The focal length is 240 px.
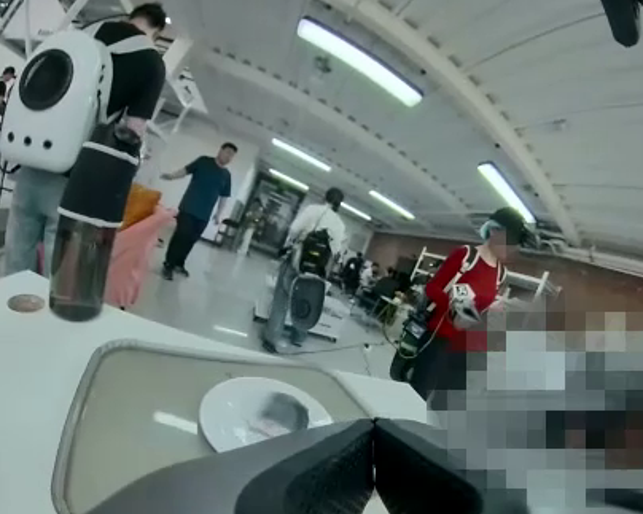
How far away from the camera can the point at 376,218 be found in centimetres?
507.3

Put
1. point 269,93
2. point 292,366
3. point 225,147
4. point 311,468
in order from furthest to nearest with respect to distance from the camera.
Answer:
point 269,93 > point 225,147 > point 292,366 > point 311,468

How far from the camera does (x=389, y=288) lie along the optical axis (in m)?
4.08

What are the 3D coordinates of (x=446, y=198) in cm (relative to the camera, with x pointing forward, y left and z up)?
(398.5, -219.7, 113.6)

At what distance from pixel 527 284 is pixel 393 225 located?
300.1cm

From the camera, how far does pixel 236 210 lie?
5.46 meters

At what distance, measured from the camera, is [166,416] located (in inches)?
7.66

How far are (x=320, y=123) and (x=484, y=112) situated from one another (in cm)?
268.7

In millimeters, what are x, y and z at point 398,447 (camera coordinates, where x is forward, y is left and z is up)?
(72, -27, -74)

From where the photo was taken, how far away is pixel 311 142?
474.8 centimetres

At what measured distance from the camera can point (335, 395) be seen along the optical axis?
1.125 ft

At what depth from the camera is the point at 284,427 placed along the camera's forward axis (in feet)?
0.78

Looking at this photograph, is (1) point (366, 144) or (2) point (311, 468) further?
(1) point (366, 144)

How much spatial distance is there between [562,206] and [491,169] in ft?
4.37

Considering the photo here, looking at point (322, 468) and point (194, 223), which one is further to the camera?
point (194, 223)

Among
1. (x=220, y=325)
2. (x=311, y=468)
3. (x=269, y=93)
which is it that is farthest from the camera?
(x=269, y=93)

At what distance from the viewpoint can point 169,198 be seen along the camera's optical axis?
504.7cm

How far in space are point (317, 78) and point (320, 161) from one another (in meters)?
1.87

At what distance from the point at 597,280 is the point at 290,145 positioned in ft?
18.39

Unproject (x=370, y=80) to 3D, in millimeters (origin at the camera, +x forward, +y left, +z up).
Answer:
(2487, -460, 2039)

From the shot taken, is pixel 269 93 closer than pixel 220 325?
No

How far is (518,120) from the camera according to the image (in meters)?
1.75

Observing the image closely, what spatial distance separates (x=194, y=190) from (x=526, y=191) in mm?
4196
